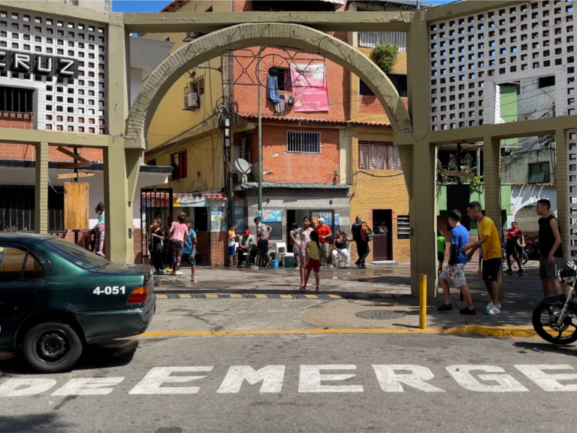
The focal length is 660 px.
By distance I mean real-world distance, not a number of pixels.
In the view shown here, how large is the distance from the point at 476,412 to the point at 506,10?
845 cm

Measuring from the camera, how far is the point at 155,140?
33055 millimetres

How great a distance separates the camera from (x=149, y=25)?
12034 millimetres

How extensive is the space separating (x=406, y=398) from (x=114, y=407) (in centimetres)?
247

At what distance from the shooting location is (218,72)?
27.4 m

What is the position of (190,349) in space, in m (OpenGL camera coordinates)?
(-1.17, -1.60, -7.93)

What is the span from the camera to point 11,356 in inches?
308

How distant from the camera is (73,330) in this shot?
269 inches

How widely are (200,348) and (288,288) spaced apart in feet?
22.6

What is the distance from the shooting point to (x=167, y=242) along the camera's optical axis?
1915cm

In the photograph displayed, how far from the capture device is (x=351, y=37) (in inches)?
1104

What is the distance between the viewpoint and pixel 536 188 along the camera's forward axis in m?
32.2

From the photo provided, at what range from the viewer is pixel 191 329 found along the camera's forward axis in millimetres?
9245

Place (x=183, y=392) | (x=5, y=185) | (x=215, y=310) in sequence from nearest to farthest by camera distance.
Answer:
1. (x=183, y=392)
2. (x=215, y=310)
3. (x=5, y=185)

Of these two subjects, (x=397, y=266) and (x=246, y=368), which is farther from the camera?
(x=397, y=266)

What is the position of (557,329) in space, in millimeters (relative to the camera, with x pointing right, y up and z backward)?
(3280, -1378, -7889)

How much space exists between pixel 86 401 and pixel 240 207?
2087 cm

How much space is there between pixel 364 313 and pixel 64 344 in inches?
199

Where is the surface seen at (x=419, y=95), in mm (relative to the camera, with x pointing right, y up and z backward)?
(2425, 2244, -12073)

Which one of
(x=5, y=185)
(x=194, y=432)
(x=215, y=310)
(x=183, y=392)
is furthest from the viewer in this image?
(x=5, y=185)

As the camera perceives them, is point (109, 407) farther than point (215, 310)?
No

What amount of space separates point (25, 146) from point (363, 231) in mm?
11215
